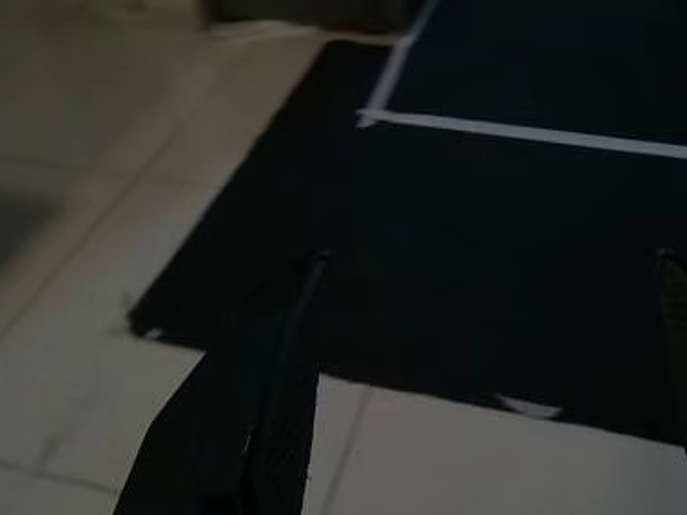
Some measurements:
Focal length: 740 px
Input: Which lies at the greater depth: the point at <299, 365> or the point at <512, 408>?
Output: point at <512, 408>
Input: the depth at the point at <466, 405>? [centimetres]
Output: 90.3
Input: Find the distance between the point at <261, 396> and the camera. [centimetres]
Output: 7.6
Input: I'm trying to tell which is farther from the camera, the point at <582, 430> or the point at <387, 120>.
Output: point at <387, 120>
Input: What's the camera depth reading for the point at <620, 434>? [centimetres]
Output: 85.3
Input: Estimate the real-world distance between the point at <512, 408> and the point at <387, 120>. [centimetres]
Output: 61.2
